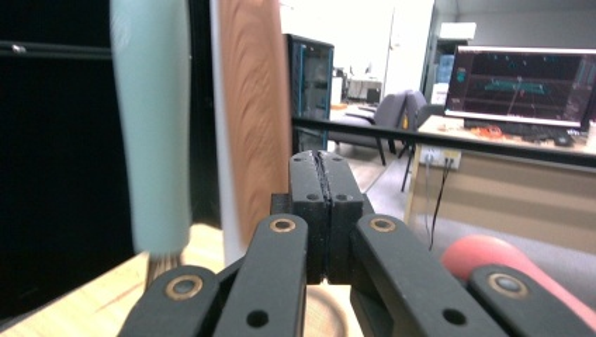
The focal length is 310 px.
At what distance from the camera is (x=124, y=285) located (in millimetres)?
513

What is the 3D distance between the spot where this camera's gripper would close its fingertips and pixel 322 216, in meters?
0.03

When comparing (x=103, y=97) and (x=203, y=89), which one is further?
(x=203, y=89)

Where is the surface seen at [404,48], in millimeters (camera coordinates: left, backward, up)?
(-1588, -4473, 1782)

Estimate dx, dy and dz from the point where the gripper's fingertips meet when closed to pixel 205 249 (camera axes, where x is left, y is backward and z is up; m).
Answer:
(0.193, -0.507, -0.155)

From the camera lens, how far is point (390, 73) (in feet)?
15.28

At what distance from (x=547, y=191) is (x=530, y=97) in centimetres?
48.4

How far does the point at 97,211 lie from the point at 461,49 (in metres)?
1.77

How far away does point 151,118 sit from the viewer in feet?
0.34

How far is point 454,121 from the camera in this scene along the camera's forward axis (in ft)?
5.37

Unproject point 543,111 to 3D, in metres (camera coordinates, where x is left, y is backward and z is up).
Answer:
(-1.179, -1.444, 0.276)

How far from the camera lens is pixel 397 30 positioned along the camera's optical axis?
443.3 cm

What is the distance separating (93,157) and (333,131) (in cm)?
90.3

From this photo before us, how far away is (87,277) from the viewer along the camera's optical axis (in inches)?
47.15

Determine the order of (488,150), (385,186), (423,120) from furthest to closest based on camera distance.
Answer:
(385,186), (423,120), (488,150)

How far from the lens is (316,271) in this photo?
0.09 m

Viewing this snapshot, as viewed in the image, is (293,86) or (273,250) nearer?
(273,250)

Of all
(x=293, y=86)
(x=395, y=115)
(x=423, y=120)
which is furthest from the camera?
(x=395, y=115)

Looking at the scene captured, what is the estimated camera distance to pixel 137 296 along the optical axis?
48.8 centimetres

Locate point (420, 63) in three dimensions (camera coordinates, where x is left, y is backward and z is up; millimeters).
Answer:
(-1822, -4437, 1542)

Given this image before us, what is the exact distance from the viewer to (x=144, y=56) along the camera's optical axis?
0.323ft

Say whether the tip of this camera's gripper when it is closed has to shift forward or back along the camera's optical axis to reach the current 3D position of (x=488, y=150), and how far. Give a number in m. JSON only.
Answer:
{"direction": "forward", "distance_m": 0.867}

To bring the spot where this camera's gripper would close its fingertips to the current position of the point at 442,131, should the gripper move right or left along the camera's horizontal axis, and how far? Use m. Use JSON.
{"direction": "right", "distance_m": 0.653}

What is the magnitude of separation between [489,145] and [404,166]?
228.7cm

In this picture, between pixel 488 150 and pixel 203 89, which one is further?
pixel 203 89

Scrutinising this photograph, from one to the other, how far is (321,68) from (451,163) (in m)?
0.92

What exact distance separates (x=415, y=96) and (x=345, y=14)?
2.35 m
